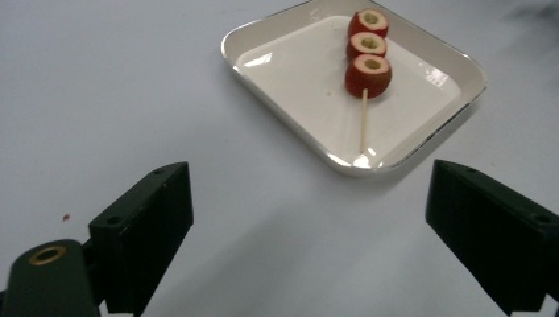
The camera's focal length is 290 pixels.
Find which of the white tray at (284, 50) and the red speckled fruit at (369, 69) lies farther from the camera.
the white tray
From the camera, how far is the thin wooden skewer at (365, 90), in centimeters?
19.3cm
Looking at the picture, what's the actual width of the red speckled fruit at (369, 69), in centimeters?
2.9cm
